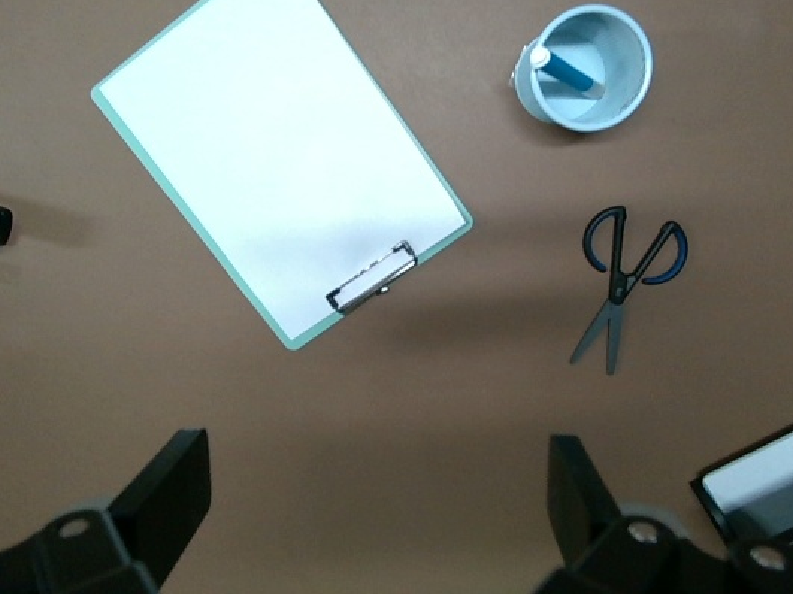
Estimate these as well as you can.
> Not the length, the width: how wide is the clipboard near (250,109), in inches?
12.1
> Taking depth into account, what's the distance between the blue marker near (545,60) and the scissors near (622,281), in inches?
9.4
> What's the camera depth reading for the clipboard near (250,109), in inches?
20.8
